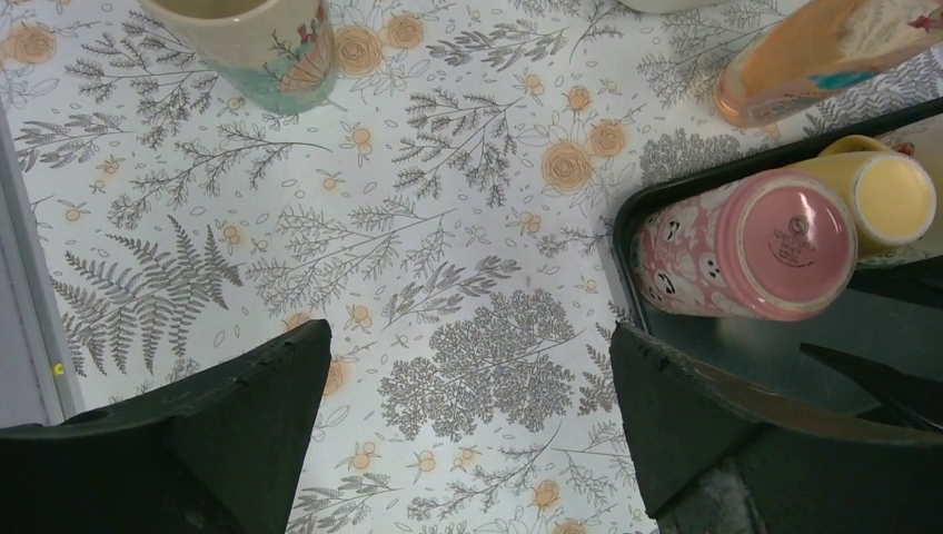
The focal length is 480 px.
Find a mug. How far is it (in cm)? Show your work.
Position in the image: (744, 253)
Opposite edges: (743, 179), (743, 316)
Size in pixels = 316 - 179 = 137 px
Real size ≈ 7.7 cm
Depth = focal length × real size / size in pixels = 480 × 7.7 / 137 = 27.0 cm
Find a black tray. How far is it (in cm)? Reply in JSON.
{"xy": [875, 327], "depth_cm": 39.3}
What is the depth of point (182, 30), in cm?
22.4
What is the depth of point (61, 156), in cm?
33.2
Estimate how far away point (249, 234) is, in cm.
34.3
